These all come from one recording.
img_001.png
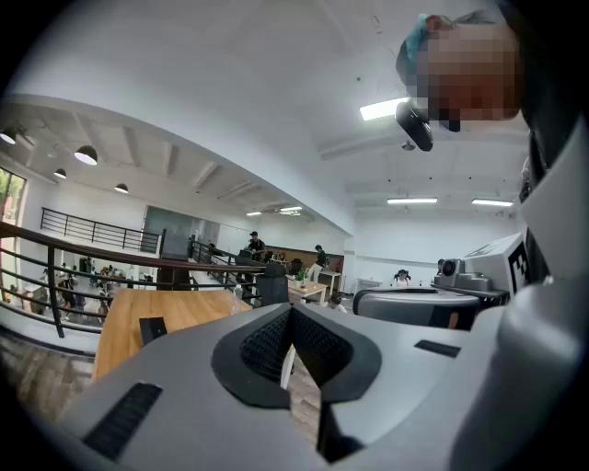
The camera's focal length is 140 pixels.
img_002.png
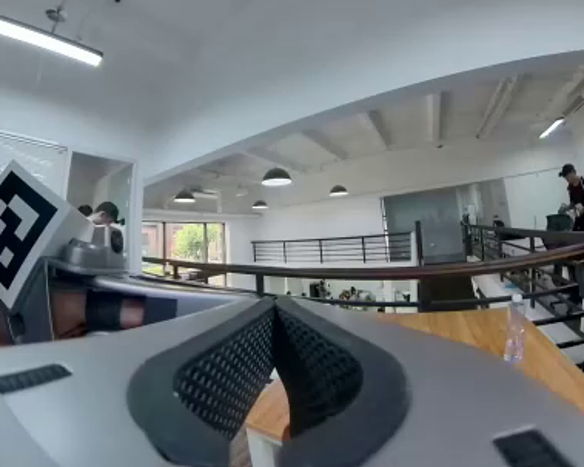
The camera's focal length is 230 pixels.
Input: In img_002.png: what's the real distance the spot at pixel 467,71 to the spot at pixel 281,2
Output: 6.3ft
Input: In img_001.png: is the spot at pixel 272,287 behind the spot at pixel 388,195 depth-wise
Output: No
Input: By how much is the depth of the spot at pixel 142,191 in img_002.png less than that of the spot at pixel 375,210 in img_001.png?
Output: 3.8ft
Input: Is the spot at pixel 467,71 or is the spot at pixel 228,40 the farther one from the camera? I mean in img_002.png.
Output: The spot at pixel 228,40
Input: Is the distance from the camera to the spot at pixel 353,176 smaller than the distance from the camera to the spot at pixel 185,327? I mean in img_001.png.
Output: No
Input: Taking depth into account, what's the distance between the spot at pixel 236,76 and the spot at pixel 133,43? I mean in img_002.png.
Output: 4.5ft
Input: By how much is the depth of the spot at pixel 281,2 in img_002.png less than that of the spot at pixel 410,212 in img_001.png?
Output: 5.4ft
